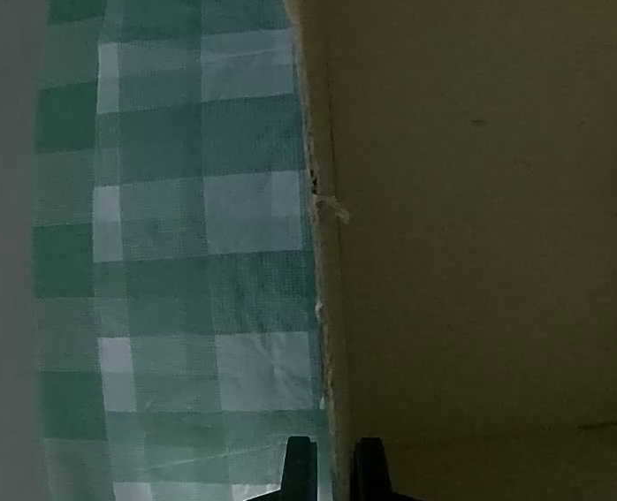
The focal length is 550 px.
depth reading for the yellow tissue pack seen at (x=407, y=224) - No yellow tissue pack in view
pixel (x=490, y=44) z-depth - 7.8 inches
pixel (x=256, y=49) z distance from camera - 8.0 inches
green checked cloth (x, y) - (x=187, y=159)
